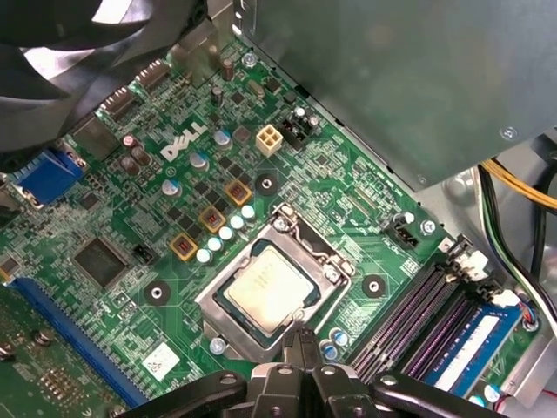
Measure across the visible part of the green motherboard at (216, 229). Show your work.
Actual size ≈ 16.1 cm
Edges: (106, 353), (321, 113)
Apparent size = √((321 - 106)² + (353 - 113)²) = 322 px
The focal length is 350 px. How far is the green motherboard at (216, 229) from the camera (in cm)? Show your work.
Distance from the camera = focal length × actual size / apparent size = 350 × 16.1 / 322 = 17.5 cm
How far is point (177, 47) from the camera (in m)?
0.157
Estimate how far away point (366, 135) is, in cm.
19.1
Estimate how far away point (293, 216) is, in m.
0.175
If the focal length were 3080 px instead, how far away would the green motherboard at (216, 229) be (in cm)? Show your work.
Distance from the camera = focal length × actual size / apparent size = 3080 × 16.1 / 322 = 154.0 cm
